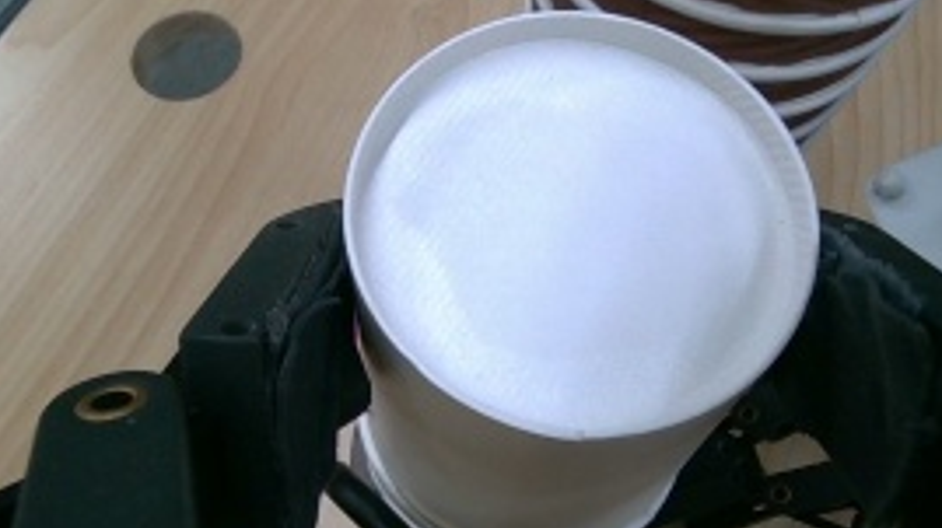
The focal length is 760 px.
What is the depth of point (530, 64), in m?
0.101
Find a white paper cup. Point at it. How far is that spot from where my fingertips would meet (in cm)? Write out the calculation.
Where the fingertips would meet: pixel (554, 261), depth ≈ 11.2 cm
White paper cup: pixel (583, 204), depth ≈ 9.3 cm
Forward = object depth - fingertip depth = 9.3 - 11.2 = -1.9 cm
Right of the fingertips ≈ 0.2 cm
Down from the fingertips ≈ -0.7 cm
Total distance = sqrt(forward^2 + right^2 + down^2) = sqrt((-1.9)^2 + 0.2^2 + (-0.7)^2) = 2.0 cm
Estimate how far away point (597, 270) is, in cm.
8.9
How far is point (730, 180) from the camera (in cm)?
9.6
